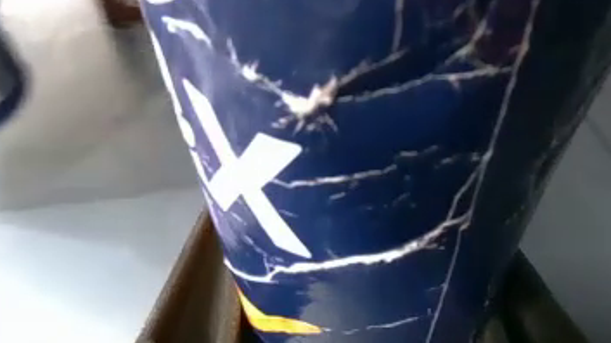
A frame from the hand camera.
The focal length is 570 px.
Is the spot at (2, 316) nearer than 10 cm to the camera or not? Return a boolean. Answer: False
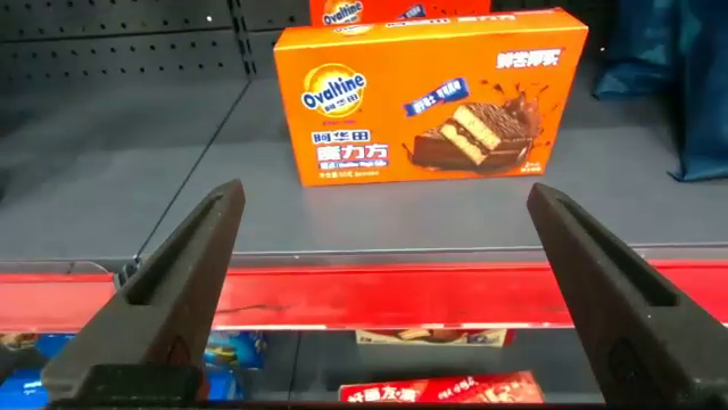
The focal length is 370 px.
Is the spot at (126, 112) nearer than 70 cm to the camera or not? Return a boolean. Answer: True
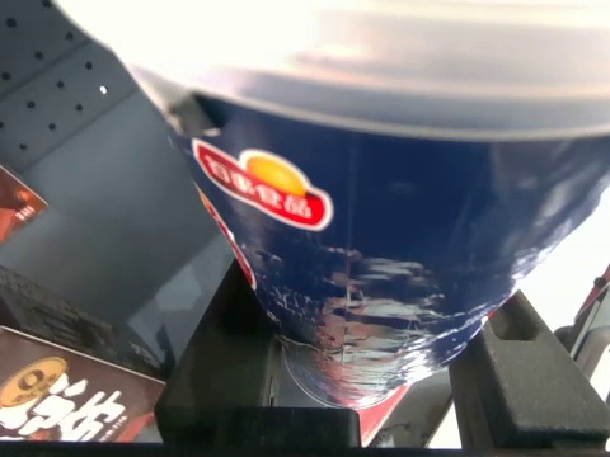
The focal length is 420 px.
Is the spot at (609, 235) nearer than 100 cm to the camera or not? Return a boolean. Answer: True
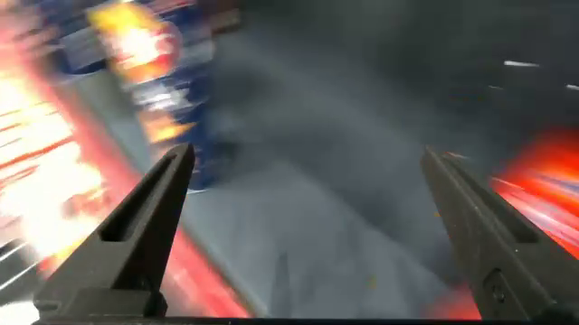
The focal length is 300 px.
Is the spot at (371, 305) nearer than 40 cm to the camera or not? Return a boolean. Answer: True
